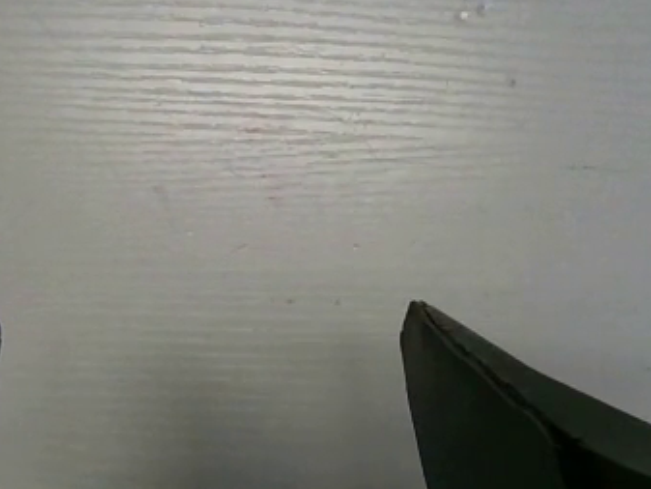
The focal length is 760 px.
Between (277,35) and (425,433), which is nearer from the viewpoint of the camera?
(425,433)

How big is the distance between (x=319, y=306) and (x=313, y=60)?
0.072m

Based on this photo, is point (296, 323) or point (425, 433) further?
point (296, 323)

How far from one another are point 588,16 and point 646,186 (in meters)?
0.051

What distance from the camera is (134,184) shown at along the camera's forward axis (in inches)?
8.79

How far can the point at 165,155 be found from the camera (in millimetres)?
223

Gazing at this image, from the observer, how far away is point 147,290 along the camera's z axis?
0.734 ft

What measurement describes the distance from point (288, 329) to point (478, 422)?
0.118 m

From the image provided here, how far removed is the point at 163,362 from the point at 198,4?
0.108 metres

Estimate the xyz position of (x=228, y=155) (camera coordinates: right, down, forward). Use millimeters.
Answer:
(-29, -26, 224)

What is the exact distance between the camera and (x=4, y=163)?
223mm

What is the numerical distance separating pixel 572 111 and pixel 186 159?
112 millimetres

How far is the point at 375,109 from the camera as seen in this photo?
0.735 feet

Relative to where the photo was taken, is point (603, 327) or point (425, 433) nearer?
point (425, 433)

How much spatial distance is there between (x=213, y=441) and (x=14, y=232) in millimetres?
88

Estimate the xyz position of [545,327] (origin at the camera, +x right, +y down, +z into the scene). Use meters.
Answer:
(0.062, 0.024, 0.225)

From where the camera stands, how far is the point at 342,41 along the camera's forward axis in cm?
22.4

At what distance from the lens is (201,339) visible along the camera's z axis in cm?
22.4

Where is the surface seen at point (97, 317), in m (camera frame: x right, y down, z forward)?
(-0.069, 0.022, 0.223)

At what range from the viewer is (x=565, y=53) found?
22.5 cm

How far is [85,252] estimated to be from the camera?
22.3 centimetres
